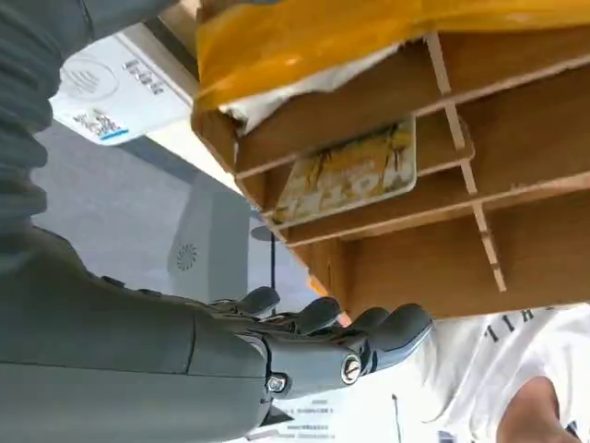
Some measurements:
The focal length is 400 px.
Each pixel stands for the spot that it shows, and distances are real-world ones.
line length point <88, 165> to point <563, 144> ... 6.1 feet
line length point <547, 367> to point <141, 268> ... 9.7 feet
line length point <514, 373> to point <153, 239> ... 7.6 feet
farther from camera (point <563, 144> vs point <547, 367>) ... Point <547, 367>
